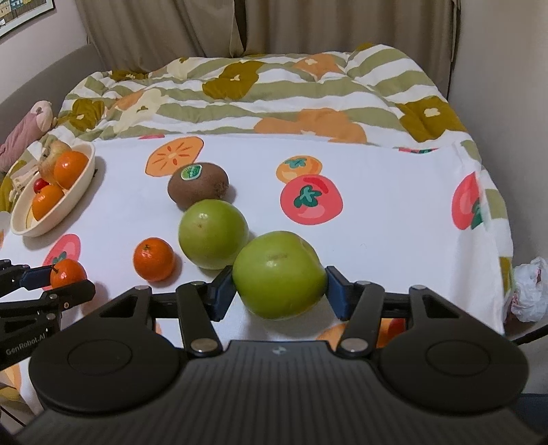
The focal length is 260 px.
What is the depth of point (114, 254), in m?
0.222
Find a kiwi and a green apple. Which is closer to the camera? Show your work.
Kiwi: at (198, 181), depth ≈ 22.2 cm
Green apple: at (278, 274), depth ≈ 11.4 cm
Depths: 11.4 < 22.2
Closer to the camera: green apple
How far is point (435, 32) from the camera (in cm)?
80.8
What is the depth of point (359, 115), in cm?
61.4
